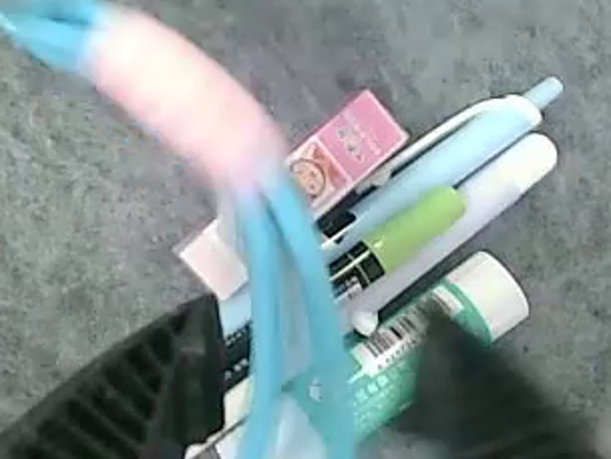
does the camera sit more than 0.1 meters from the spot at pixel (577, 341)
yep
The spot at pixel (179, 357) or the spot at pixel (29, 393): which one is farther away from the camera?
the spot at pixel (29, 393)
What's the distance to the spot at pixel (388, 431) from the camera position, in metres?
0.228 meters
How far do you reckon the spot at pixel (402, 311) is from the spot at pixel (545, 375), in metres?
0.043 meters
